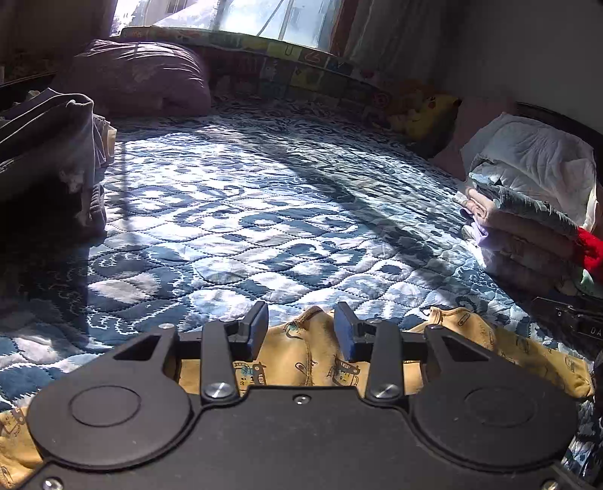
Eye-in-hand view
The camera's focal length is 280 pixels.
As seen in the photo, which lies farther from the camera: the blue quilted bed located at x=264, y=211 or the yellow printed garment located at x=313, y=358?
blue quilted bed
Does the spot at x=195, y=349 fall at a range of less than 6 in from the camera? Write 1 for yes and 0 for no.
1
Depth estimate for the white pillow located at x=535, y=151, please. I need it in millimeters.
699
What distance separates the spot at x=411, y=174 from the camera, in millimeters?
973
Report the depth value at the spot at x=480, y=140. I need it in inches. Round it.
38
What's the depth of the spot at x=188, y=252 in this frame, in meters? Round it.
0.31
